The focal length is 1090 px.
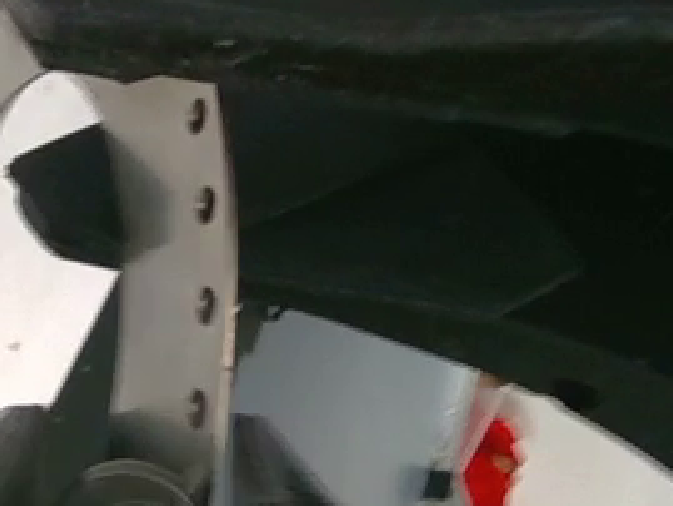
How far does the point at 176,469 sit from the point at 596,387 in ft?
0.20

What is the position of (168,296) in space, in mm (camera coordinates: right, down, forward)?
(-21, 5, 135)

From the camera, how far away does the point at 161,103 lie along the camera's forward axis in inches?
5.54

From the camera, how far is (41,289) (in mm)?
436

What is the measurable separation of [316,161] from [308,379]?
56.5 centimetres

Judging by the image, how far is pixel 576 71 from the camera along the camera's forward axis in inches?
4.47

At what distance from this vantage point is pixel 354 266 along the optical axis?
0.15m

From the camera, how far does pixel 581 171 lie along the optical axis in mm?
165

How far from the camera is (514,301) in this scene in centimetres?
14.9

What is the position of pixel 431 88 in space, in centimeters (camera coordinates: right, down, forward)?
(0.9, -1.7, 11.7)

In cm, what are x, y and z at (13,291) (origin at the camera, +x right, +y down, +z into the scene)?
(-12.9, 1.5, 41.9)

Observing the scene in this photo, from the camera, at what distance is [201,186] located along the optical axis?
13.8 centimetres

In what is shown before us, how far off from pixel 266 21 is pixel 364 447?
2.400 ft

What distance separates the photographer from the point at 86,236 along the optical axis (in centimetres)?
14.1

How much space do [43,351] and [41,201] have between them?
31.3 centimetres

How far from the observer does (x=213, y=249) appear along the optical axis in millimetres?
136
